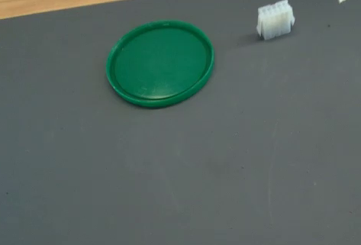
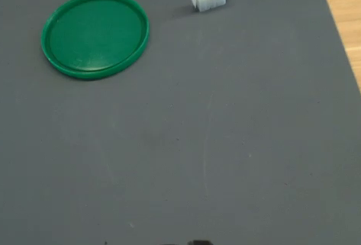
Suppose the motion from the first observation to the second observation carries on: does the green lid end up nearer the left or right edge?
left
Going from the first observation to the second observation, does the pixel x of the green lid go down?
yes
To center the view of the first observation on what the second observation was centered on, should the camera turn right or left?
right
